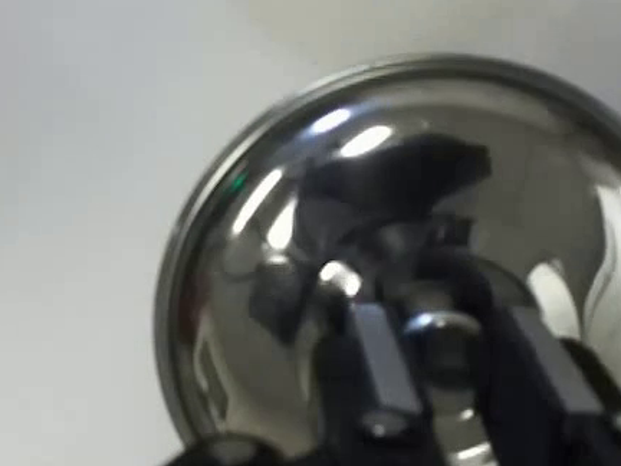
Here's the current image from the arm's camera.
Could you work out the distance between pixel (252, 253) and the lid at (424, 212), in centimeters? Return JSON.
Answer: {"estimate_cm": 3.2}
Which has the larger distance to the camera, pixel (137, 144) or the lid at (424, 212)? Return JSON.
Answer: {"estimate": "pixel (137, 144)"}
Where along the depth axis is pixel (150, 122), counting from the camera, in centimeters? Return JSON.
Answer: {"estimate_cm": 30.2}
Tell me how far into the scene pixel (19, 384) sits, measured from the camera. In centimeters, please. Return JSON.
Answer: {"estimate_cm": 31.3}
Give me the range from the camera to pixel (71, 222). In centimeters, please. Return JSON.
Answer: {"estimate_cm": 30.5}
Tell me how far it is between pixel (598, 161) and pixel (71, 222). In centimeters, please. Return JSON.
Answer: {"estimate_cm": 16.6}
